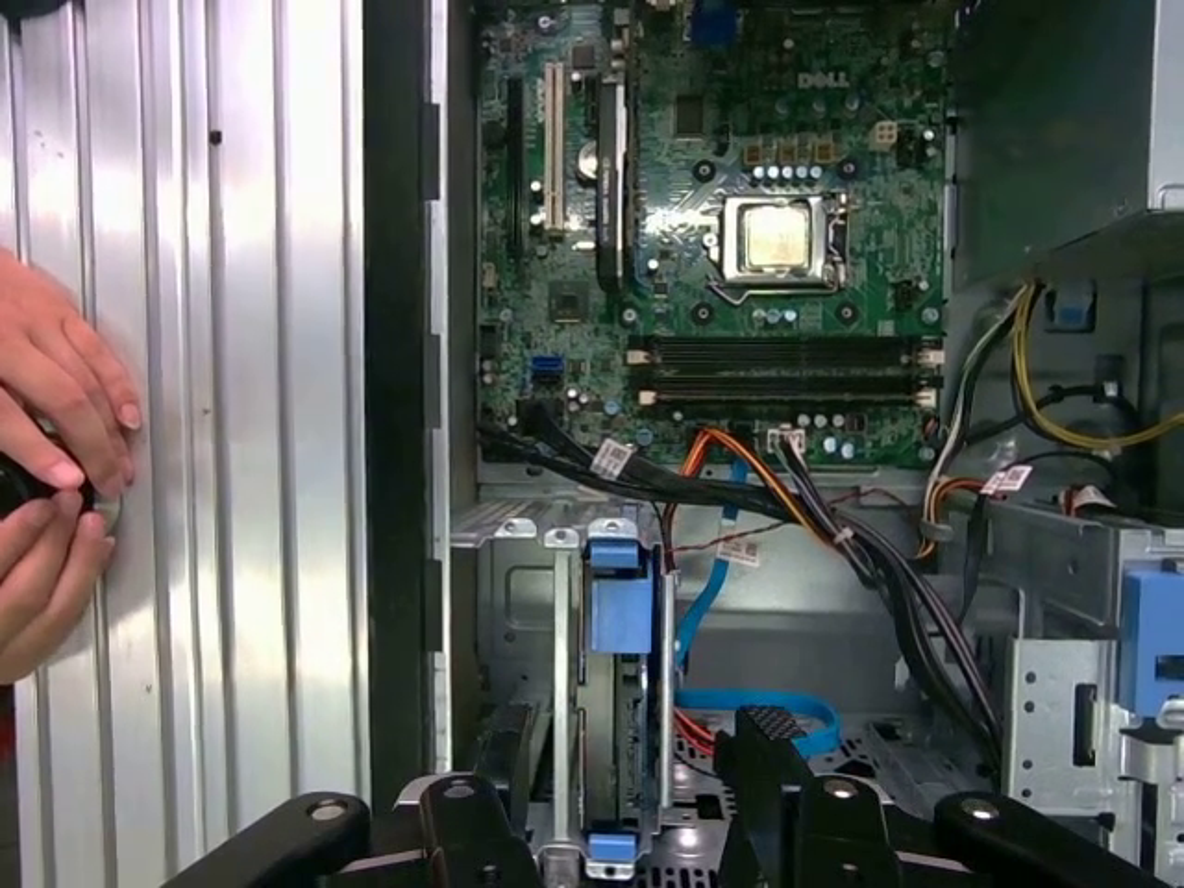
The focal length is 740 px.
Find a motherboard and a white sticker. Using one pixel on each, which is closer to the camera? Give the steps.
Motherboard: pixel (713, 174), depth ≈ 38.6 cm
White sticker: pixel (611, 461), depth ≈ 32.8 cm
Comparison: 32.8 < 38.6
Closer to the camera: white sticker
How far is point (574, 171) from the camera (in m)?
0.39
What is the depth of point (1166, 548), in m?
0.24
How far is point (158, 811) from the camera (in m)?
0.44
